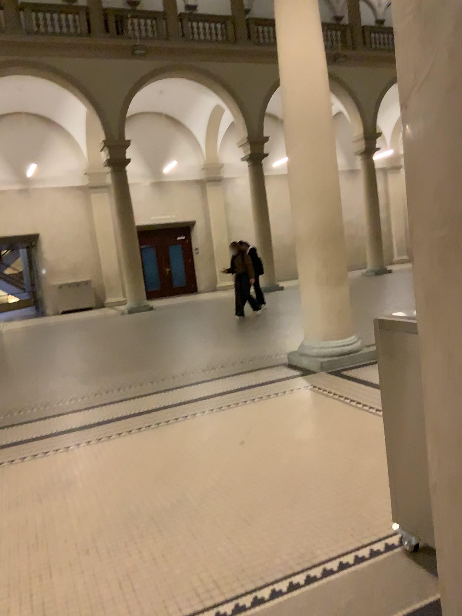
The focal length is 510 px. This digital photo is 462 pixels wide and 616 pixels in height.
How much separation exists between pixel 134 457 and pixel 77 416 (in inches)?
50.1

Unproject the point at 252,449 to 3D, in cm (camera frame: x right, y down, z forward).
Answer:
(16, 102, 351)

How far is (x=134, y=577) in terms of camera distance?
7.29 ft

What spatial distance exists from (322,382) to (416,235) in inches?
147

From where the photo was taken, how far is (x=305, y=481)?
295 centimetres

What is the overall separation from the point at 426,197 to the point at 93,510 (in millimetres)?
2504

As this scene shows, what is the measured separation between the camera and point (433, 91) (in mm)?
1186

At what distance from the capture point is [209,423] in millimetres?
4168

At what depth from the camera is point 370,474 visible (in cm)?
294

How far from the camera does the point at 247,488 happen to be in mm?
2947

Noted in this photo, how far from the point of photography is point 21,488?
130 inches

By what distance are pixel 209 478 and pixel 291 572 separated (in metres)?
1.09

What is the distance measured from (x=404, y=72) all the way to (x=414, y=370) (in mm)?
802

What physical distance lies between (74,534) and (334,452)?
164 centimetres

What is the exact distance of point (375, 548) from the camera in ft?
7.23

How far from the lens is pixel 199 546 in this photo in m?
2.40

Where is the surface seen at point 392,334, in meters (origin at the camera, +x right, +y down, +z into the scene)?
(0.58, 0.12, 1.83)

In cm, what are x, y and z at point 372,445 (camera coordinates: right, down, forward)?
(93, 94, 334)
